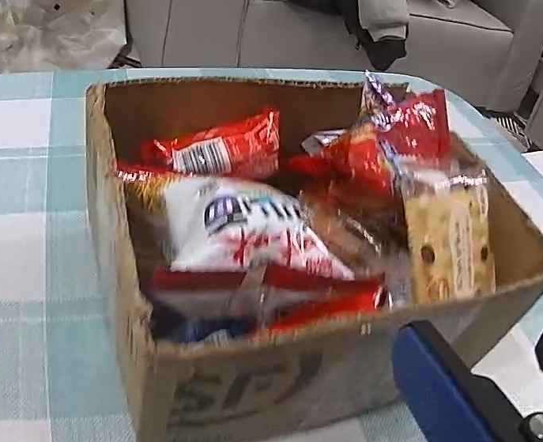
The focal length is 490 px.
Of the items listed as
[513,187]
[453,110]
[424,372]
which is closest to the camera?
[424,372]

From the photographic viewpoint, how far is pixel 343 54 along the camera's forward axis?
1.32 metres

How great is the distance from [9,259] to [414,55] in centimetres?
152.3

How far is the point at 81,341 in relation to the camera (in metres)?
0.28

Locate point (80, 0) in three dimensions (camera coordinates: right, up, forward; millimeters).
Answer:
(-808, 957, 1835)

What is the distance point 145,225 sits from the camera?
235 mm

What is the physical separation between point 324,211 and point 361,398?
106 millimetres

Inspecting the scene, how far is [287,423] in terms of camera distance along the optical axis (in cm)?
24.3

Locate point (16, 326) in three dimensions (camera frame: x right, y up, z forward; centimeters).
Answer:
(-15.6, -7.0, 27.0)

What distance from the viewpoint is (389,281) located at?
0.839 ft

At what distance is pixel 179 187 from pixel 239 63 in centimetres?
112.5

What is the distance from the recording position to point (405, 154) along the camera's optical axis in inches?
10.25

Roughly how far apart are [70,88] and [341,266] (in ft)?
1.29

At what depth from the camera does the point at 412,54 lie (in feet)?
5.04

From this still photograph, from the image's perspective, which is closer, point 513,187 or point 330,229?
point 330,229

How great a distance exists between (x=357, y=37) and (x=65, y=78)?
942 mm

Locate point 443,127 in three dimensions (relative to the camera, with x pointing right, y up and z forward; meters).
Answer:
(0.106, 0.054, 0.281)

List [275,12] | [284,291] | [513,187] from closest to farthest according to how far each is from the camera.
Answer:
[284,291]
[513,187]
[275,12]

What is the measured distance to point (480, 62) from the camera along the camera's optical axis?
1.69 meters

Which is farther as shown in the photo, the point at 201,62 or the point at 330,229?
the point at 201,62

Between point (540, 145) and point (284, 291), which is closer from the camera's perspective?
point (284, 291)

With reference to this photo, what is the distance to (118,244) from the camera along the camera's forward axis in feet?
0.61

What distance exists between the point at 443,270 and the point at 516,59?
6.217ft
